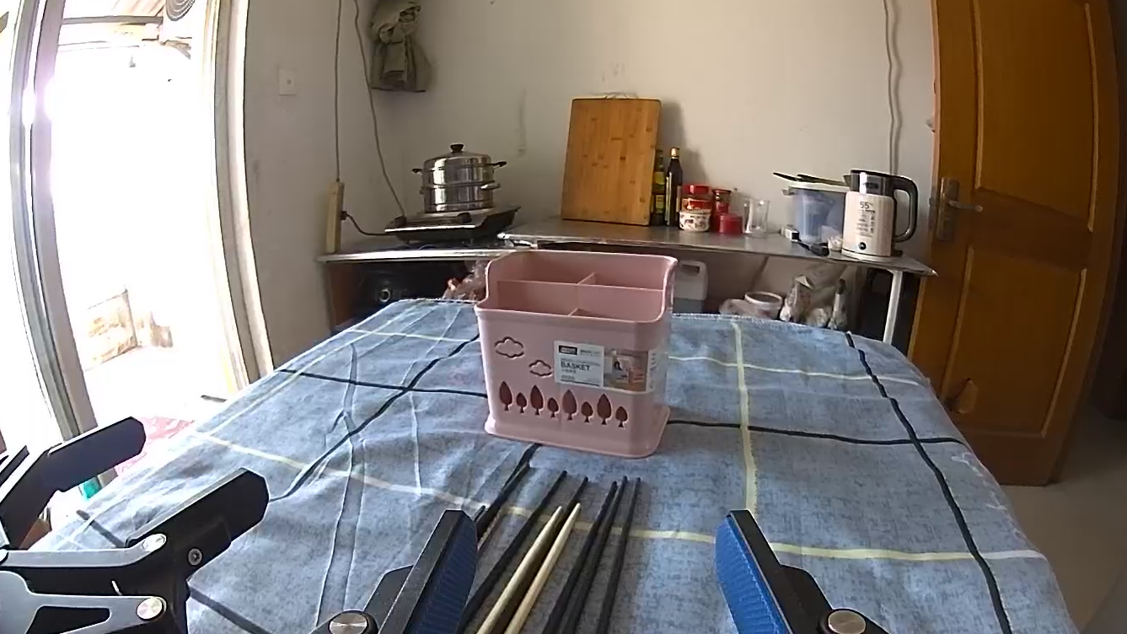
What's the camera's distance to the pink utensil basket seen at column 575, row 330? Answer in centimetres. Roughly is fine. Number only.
37
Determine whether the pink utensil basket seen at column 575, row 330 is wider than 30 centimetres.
no
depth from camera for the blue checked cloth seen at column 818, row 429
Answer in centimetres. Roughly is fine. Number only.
43
